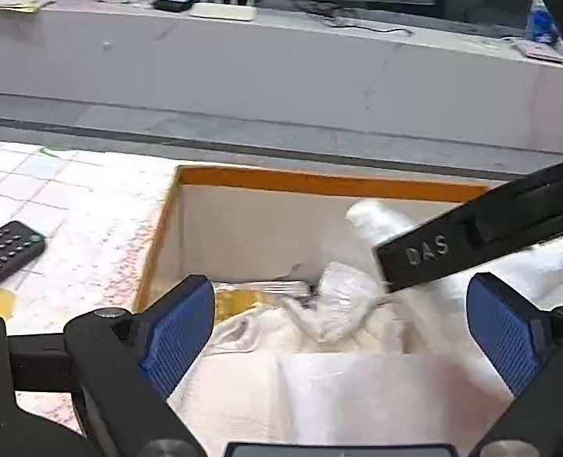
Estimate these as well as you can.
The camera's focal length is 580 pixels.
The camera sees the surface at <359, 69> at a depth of 1.68 metres.
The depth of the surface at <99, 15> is 1.63 metres.
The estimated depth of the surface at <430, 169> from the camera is 1.61 metres.
